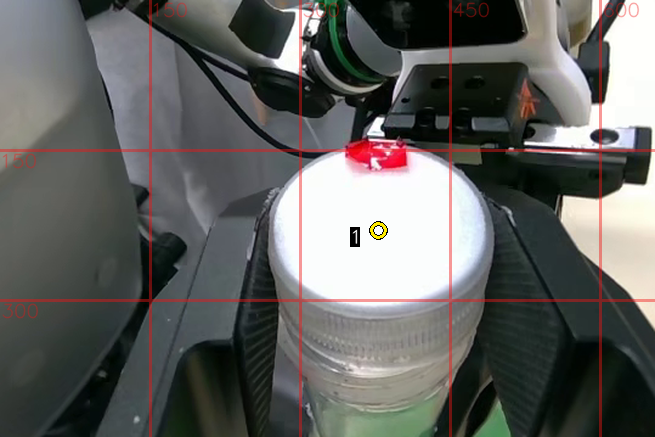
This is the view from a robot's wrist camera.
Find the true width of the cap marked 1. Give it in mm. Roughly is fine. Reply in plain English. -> Best guess: 34 millimeters.
